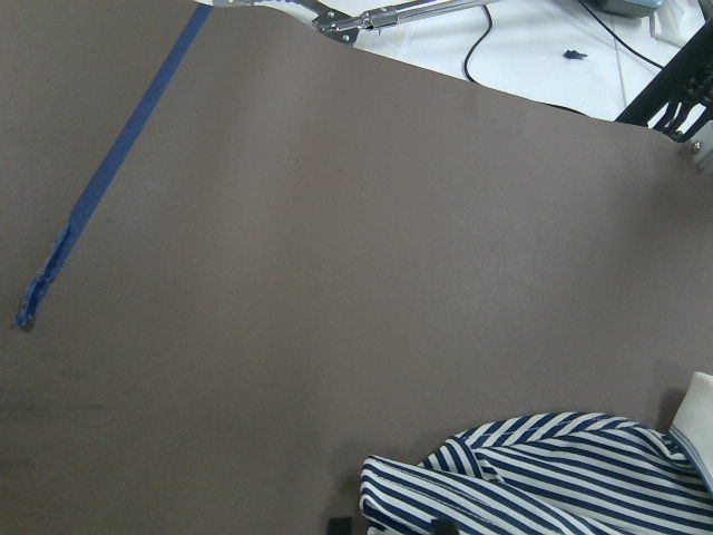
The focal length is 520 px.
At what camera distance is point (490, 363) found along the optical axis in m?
0.266

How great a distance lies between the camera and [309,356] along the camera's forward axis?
24.9 cm

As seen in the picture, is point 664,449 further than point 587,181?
No

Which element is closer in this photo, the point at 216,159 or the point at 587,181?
the point at 216,159

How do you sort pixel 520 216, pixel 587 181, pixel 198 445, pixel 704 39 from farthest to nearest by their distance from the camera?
pixel 704 39 > pixel 587 181 > pixel 520 216 > pixel 198 445

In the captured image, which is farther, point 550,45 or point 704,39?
point 550,45

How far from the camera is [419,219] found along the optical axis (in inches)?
12.01

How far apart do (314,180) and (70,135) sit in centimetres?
13.6

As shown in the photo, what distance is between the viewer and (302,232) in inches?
11.17

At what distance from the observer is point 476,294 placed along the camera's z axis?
0.939 ft

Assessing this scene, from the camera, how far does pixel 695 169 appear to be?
37.5 cm

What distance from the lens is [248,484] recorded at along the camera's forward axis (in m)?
0.216

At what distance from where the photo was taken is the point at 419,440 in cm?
23.7

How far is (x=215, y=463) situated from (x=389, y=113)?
0.783 ft

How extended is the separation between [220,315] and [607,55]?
0.599m

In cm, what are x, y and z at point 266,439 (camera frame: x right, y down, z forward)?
(-3.9, 7.4, 22.6)

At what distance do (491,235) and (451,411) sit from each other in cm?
11.4

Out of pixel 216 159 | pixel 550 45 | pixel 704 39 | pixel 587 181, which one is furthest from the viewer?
pixel 550 45

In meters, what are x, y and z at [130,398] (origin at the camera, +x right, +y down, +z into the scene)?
(-0.098, 0.055, 0.224)

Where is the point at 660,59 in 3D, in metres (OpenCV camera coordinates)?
(0.379, -0.264, 0.644)

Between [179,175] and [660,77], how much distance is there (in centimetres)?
41.1

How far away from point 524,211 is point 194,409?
0.734 feet

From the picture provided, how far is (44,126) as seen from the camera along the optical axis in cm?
28.5
